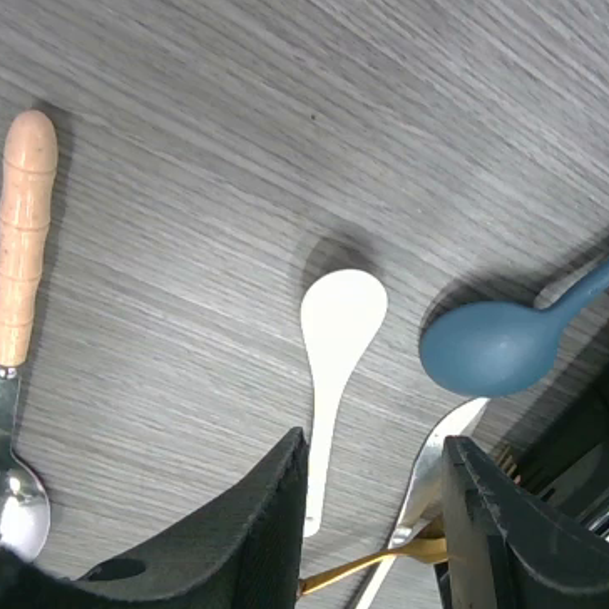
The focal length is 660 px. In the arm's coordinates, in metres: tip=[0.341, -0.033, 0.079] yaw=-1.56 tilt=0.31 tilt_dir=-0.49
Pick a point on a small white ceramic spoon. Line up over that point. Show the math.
Small white ceramic spoon: pixel (343, 307)
Going straight down, the gripper lands at: (352, 318)
Error right in the picture ~ -0.003 m
Error up in the picture ~ 0.004 m
Picture right, in the arm's axes = (cos(yaw), sin(yaw)) = (cos(-1.56), sin(-1.56)) = (0.011, -1.000)
Picture up, in the arm's axes = (-sin(yaw), cos(yaw)) = (1.000, 0.011)
Move = error right * picture right + error up * picture up = -0.003 * (0.011, -1.000) + 0.004 * (1.000, 0.011) = (0.004, 0.003) m
Goal = tip + move = (0.341, -0.033) + (0.004, 0.003) = (0.345, -0.030) m
Distance to move = sqrt(0.004**2 + 0.003**2) = 0.005 m
Already lined up (within 0.02 m)? 0.005 < 0.02, so yes
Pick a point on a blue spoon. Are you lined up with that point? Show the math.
Blue spoon: pixel (484, 348)
Going straight down, the gripper lands at: (352, 318)
Error right in the picture ~ 0.041 m
Error up in the picture ~ -0.013 m
Picture right, in the arm's axes = (cos(yaw), sin(yaw)) = (cos(-1.56), sin(-1.56)) = (0.011, -1.000)
Picture up, in the arm's axes = (-sin(yaw), cos(yaw)) = (1.000, 0.011)
Move = error right * picture right + error up * picture up = 0.041 * (0.011, -1.000) + (-0.013) * (1.000, 0.011) = (-0.013, -0.041) m
Goal = tip + move = (0.341, -0.033) + (-0.013, -0.041) = (0.328, -0.074) m
Distance to move = sqrt((-0.013)**2 + (-0.041)**2) = 0.043 m
Lined up (within 0.02 m)? 0.043 >= 0.02, so no
